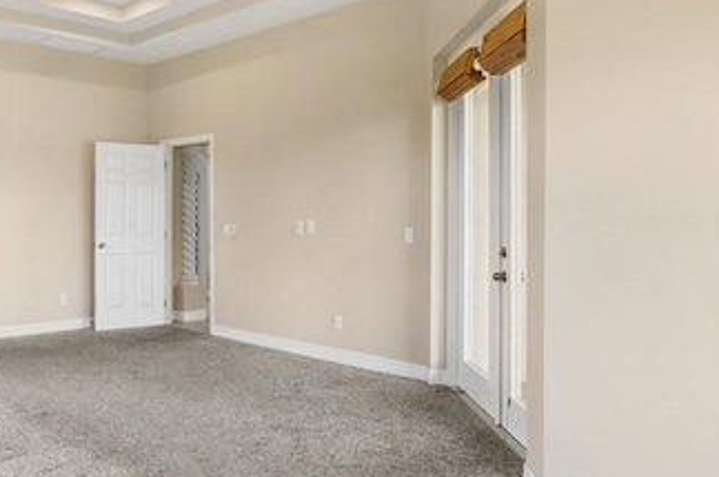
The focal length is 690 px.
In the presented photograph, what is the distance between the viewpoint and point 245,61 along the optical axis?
6.33 m

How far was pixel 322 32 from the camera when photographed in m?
5.74

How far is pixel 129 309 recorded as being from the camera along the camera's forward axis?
698 centimetres

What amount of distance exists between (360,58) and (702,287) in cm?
350

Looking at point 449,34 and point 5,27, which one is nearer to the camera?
point 449,34

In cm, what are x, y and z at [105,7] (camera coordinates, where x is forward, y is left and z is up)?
(592, 231, 210)

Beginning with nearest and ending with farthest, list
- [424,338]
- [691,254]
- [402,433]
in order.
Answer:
[691,254], [402,433], [424,338]

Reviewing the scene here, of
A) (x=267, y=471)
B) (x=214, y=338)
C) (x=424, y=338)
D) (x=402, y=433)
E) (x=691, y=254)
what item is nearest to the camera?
(x=691, y=254)

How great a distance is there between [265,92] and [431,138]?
187cm

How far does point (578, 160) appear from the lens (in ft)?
9.41

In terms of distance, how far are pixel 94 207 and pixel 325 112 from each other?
9.09ft

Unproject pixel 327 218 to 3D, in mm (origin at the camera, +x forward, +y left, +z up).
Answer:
(5746, 291, 169)

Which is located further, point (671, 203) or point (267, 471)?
point (267, 471)

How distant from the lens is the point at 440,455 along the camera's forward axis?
11.8 feet

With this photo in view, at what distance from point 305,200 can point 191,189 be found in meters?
2.69

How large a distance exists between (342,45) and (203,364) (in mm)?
2823

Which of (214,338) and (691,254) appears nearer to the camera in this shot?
(691,254)

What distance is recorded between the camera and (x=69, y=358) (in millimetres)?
5456

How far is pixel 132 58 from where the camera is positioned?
7.02 m

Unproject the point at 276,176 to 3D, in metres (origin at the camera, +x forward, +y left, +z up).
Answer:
(6.11, 0.76, 0.56)

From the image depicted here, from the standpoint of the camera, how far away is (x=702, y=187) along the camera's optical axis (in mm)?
2623

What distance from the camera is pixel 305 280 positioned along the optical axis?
233 inches

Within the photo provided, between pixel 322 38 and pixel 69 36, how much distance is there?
2.39m
